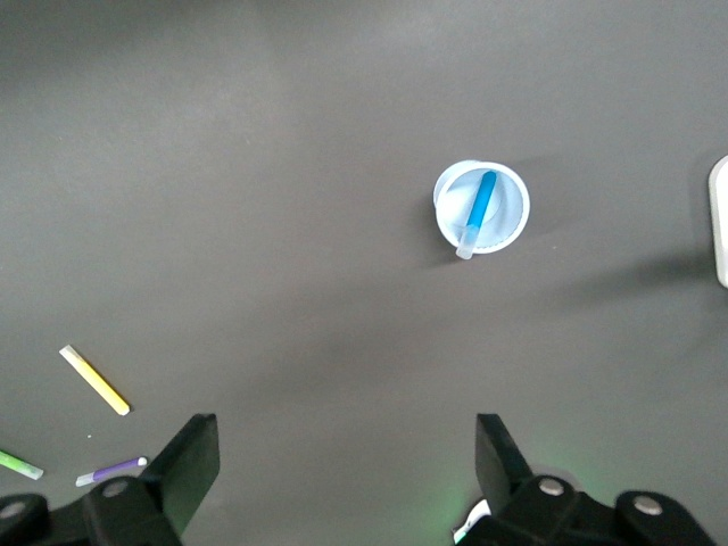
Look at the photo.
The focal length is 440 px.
**camera to the point at 380,148 distance pls
(in cm) Number only.**
51.6

**If I'm looking through this camera, how far away is the point at 684,282, in cm? Number only.**
53.9

**Estimate depth: the point at 52,89. (in cm) Number only.**
52.5

**If I'm looking through this camera, how far away is the point at 275,76, in cm? Number only.**
50.0

**Say the depth of the point at 47,366. (in cm) Number only.**
66.1

**Give me the range from the camera to the point at 207,356. (in cm) Number only.**
63.1

**Give me the range from the camera to the point at 640,446. (in cm) Number only.**
62.1

**how far apart the point at 640,446 and the point at 52,89
(in cm) Number only.**
90.5

